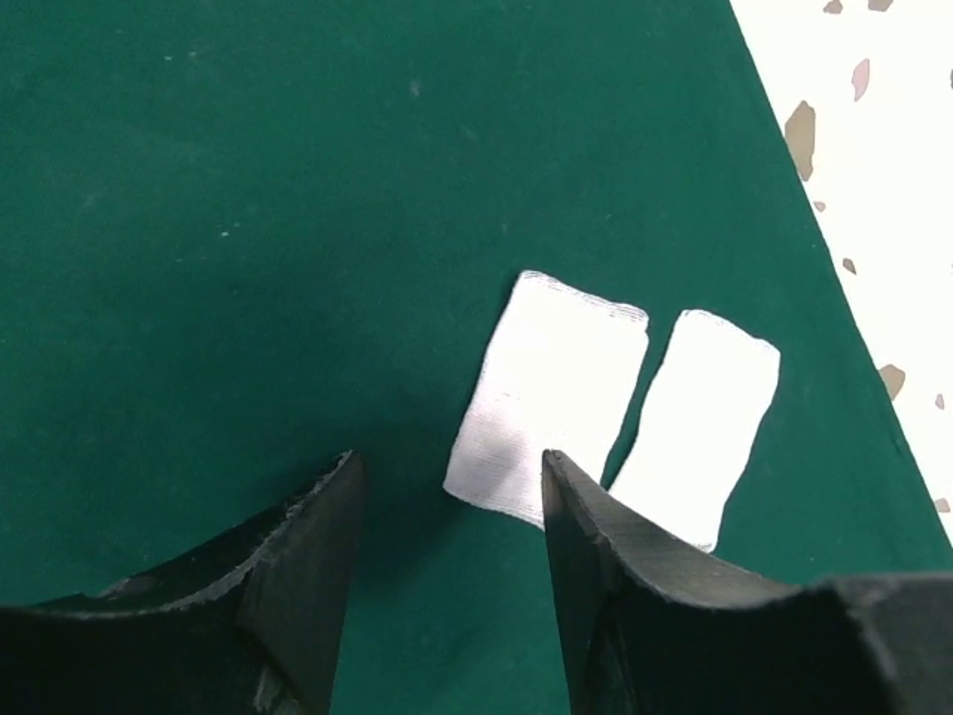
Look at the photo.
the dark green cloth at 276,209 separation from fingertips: 7.4 cm.
